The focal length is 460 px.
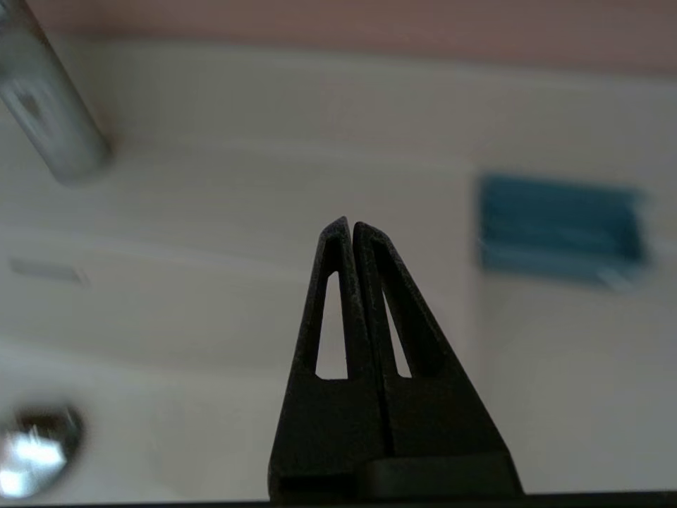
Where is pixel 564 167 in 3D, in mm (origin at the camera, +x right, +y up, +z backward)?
(182, 70, -372)

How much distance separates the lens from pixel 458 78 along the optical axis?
1.200 feet

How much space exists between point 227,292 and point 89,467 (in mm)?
159

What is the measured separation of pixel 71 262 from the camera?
0.366 metres

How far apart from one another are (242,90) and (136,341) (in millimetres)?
232

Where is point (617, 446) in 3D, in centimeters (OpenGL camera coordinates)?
(17.5, -12.1, -28.8)

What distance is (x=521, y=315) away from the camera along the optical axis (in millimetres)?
339

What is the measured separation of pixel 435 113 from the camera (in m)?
0.378

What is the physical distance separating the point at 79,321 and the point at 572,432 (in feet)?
1.221

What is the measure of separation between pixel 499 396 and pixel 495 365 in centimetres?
2.2

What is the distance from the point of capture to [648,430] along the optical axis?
0.292 m

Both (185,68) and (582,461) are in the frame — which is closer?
(582,461)

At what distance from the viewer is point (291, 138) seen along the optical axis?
40.5 centimetres

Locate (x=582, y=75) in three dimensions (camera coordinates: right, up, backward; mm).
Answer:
(189, 138, -357)

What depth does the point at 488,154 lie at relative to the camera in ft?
1.250

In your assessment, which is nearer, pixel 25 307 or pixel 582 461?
pixel 582 461

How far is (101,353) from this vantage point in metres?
0.355

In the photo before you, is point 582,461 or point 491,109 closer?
point 582,461

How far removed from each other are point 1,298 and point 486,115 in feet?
1.425

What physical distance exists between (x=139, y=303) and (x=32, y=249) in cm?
11.2

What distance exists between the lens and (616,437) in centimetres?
29.0
